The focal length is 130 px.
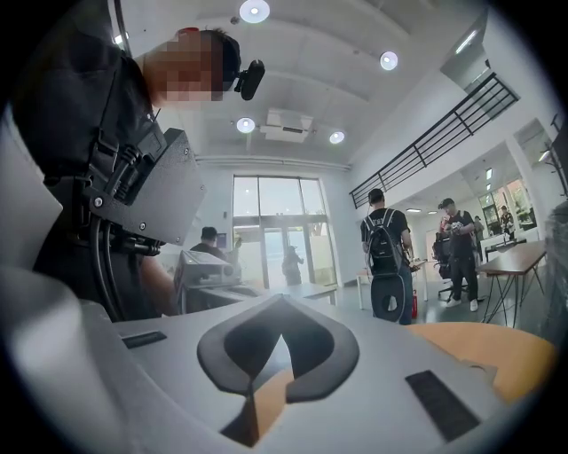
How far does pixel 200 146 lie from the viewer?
4.878 m

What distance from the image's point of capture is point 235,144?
5.683 meters

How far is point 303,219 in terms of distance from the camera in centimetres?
640.6

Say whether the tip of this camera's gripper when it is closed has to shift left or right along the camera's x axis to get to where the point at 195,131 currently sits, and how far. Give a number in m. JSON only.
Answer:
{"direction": "left", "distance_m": 3.568}

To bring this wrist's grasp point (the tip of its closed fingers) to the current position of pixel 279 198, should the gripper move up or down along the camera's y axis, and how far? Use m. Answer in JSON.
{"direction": "up", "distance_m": 1.348}

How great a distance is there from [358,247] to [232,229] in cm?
605.2

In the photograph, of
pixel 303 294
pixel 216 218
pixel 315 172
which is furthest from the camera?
pixel 315 172

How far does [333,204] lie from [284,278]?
4.328m

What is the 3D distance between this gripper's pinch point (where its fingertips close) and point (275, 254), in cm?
571.5

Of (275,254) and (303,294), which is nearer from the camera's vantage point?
(303,294)

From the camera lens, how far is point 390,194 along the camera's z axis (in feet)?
14.942

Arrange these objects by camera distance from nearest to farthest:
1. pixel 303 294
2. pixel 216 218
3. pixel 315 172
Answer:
1. pixel 303 294
2. pixel 216 218
3. pixel 315 172

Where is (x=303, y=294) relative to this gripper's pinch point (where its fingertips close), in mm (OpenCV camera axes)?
(317, 1049, 1844)

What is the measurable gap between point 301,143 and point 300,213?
144.85 inches

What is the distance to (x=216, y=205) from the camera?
5.196 meters

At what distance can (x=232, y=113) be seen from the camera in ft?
13.997

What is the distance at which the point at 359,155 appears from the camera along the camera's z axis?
5.961m

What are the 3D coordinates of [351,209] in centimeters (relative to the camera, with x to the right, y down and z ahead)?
(358.3, -81.9, 671.8)

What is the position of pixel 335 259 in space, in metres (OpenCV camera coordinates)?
(2.439, 1.631, 5.976)

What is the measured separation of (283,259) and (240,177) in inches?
172.09

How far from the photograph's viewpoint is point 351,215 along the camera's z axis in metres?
6.611

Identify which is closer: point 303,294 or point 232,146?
point 303,294

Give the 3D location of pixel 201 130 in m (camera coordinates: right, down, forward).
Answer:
(-3.490, -3.957, 4.381)

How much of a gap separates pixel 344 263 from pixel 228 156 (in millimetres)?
7208

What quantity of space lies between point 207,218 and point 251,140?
404.7cm

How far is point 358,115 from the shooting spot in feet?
15.296

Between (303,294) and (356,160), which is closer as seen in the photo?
(303,294)
